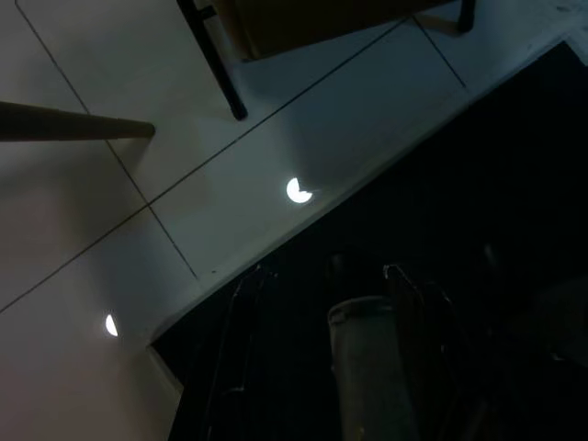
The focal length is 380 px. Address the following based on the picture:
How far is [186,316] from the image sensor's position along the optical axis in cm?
70.7

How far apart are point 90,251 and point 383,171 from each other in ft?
1.92

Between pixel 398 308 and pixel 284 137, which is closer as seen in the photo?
pixel 398 308

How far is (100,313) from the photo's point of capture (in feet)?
2.35

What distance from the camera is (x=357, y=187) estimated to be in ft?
2.23

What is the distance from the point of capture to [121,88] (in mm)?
701

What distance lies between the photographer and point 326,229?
2.244 feet

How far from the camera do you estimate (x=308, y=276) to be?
0.69 meters

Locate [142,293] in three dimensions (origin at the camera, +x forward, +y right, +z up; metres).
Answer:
(0.712, -0.304, -0.138)

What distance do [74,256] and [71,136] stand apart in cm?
31.4

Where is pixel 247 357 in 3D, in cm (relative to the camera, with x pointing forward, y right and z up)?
(7.4, -1.0, -2.7)

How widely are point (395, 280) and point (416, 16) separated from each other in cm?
71.5

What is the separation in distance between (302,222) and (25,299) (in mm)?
575

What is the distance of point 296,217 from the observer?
689 millimetres

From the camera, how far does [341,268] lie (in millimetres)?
681

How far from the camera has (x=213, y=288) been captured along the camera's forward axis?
0.70m

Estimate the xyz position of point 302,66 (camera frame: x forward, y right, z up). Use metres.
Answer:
(0.686, 0.006, 0.291)

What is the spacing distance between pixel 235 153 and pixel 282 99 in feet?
0.44

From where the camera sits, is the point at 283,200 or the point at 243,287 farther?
the point at 283,200

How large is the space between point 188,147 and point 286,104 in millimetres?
202

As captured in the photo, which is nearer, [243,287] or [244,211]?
[243,287]
